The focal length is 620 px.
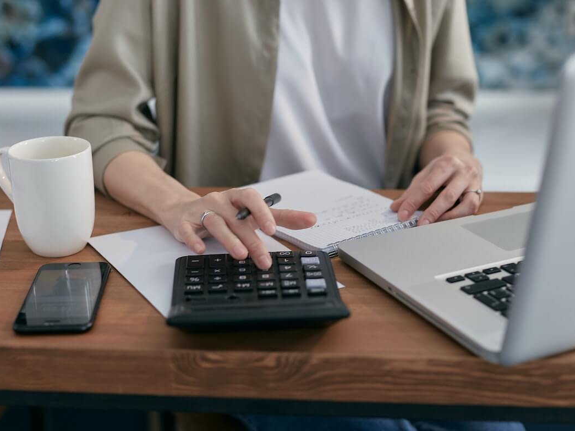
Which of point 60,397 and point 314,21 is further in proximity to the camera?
point 314,21

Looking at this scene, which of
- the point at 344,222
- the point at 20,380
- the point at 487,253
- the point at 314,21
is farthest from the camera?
the point at 314,21

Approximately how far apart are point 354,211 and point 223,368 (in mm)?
361

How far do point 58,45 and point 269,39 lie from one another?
1.09 meters

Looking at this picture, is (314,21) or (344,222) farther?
(314,21)

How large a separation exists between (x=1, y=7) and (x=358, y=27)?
1.27 metres

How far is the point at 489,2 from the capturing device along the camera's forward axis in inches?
76.9

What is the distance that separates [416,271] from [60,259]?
0.39 meters

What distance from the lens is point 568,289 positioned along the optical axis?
1.45ft

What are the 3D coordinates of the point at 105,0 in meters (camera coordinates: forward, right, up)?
(1.01, -0.30, 0.35)

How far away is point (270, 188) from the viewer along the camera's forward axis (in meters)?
0.91

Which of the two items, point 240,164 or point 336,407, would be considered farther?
point 240,164

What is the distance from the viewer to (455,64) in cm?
121

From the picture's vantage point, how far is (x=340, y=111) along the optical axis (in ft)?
3.97

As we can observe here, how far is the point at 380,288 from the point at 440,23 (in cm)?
75

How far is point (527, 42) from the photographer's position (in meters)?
2.02

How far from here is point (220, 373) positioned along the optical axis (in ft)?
1.68

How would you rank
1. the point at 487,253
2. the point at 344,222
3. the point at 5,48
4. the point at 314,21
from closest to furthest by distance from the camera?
the point at 487,253, the point at 344,222, the point at 314,21, the point at 5,48

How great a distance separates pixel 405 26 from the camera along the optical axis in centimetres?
114

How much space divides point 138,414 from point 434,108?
3.19 ft

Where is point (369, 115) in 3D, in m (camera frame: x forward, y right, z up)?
(1.20, 0.16, 0.19)

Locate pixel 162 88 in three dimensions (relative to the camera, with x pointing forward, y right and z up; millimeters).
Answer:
(1094, -223, 226)

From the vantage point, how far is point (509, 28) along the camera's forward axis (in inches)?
78.5
